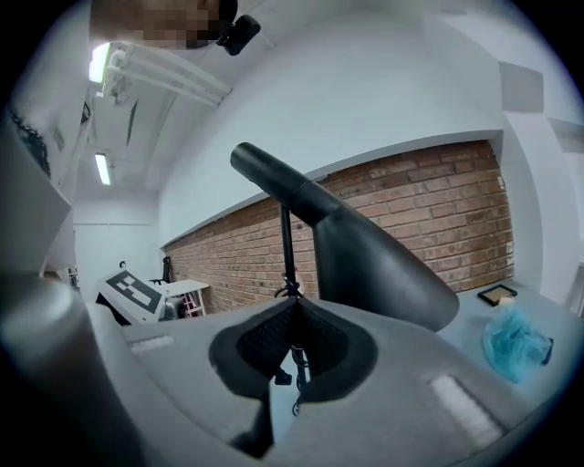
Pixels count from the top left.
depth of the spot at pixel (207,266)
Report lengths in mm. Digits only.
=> 1407
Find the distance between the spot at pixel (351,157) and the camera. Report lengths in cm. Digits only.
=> 51.3
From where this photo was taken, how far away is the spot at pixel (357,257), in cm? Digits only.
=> 11.0
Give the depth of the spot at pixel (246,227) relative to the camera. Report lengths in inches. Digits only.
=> 40.2
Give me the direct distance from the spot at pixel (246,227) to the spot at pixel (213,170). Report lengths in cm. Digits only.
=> 62.4
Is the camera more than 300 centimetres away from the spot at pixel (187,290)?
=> no
